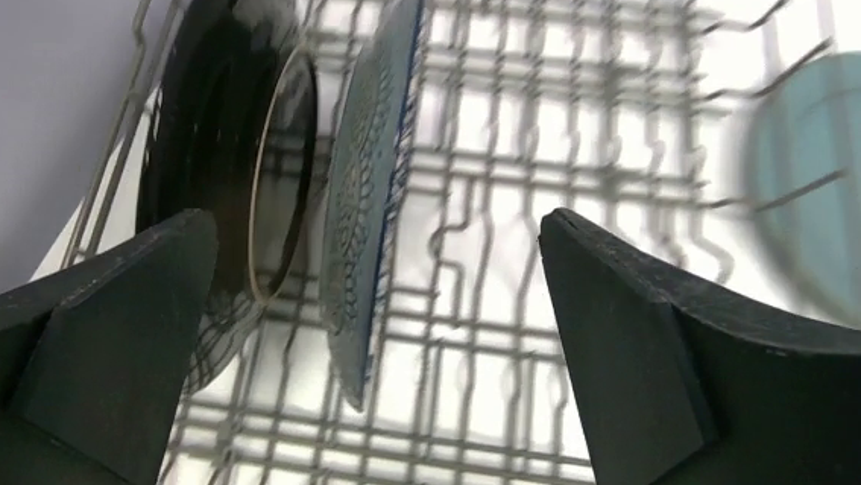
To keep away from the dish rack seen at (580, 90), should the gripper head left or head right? left
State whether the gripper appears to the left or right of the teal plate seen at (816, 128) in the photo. left
